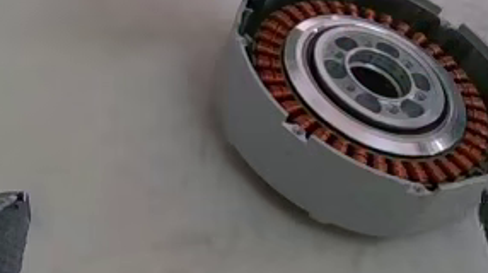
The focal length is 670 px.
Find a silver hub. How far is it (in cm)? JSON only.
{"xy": [360, 75], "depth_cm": 21.2}
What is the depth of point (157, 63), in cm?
22.4
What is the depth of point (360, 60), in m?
0.21
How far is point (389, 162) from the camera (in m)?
0.19
